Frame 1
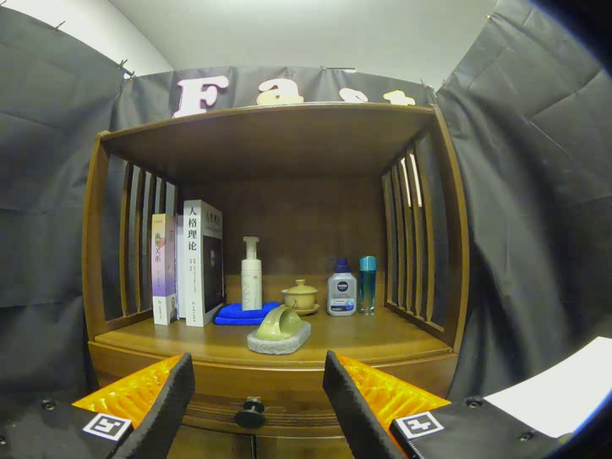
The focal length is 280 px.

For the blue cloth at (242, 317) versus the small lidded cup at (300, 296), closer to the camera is the blue cloth.
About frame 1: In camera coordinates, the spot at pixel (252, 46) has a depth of 2.230 m.
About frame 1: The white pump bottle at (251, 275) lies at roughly 0.615 m from the camera.
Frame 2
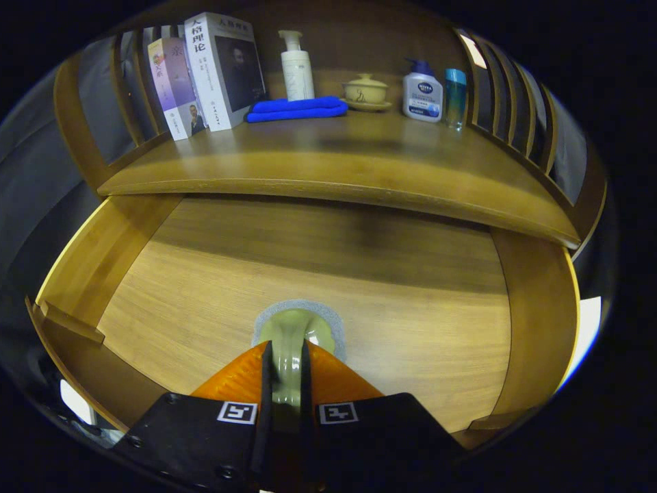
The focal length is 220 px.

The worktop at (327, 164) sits 0.155 m from the camera.
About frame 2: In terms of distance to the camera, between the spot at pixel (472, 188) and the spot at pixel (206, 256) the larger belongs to the spot at pixel (206, 256).
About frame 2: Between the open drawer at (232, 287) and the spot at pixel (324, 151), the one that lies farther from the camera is the open drawer at (232, 287).
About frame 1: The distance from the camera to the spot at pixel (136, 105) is 1.272 m.
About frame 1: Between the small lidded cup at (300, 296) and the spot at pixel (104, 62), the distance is 1.835 m.
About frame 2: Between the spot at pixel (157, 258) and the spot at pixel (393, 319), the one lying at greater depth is the spot at pixel (157, 258).
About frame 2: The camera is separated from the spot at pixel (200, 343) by 0.169 m.
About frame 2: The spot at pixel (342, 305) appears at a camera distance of 0.203 m.
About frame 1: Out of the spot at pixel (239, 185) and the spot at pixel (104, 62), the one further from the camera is the spot at pixel (104, 62).
